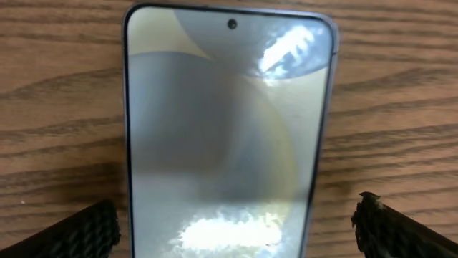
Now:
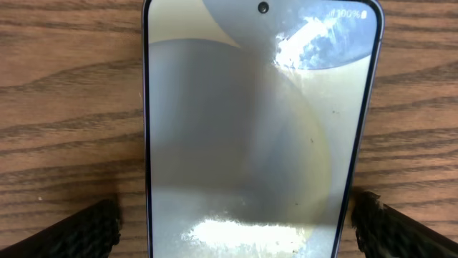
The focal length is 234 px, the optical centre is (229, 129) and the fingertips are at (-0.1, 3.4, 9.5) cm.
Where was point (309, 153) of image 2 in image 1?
[276, 153]
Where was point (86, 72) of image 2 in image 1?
[69, 81]
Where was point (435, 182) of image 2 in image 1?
[390, 178]
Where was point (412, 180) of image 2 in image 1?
[370, 177]
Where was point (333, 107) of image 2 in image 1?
[297, 112]
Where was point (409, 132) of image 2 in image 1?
[366, 134]
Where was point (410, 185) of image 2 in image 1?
[368, 181]
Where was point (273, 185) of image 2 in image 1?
[245, 183]
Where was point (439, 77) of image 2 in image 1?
[388, 85]
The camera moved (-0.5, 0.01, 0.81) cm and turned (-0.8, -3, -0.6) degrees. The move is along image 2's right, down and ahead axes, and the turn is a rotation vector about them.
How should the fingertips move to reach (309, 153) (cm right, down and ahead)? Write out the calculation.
Same point in image 1: (276, 153)
Lens distortion: small
Without the rotation = (276, 153) rotated by (0.8, 3, 0.6) degrees = (289, 151)
Parallax in x = 289 - 309 = -20 px
Pixels from centre = 289 - 229 = 60 px
Depth = (focal length × move right - pixels from centre × move ahead) / parallax = (234 × (-0.5) - 60 × 0.81) / (-20) = (-117 - 48.6) / (-20) = -165.6 / (-20) = 8.3 cm
Right of the camera = (x - centre x) × depth / focal length = (309 - 229) × 8.3 / 234 = 2.8 cm
Down from the camera = (y - centre y) × depth / focal length = (153 - 129) × 8.3 / 234 = 0.9 cm
Offset = (right, down, depth) - fingertips = (2.8, 0.9, 8.3) - (-0.1, 3.4, 9.5) = (2.9, -2.5, -1.2) cm
Would closing now pinch that exact spot? no
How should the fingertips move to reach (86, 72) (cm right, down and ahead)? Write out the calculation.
Same point in image 1: (69, 81)
Lens distortion: small
Without the rotation = (69, 81) rotated by (0.8, 3, 0.6) degrees = (86, 78)
Parallax in y = 78 - 72 = 6 px, too small to triangulate
Depth by eye ≈ 8.4 cm
Right of the camera = (x - centre x) × depth / focal length = (86 - 229) × 8.4 / 234 = -5.1 cm
Down from the camera = (y - centre y) × depth / focal length = (72 - 129) × 8.4 / 234 = -2.0 cm
Offset = (right, down, depth) - fingertips = (-5.1, -2.0, 8.4) - (-0.1, 3.4, 9.5) = (-5.0, -5.4, -1.1) cm
Would closing now pinch that exact spot? no
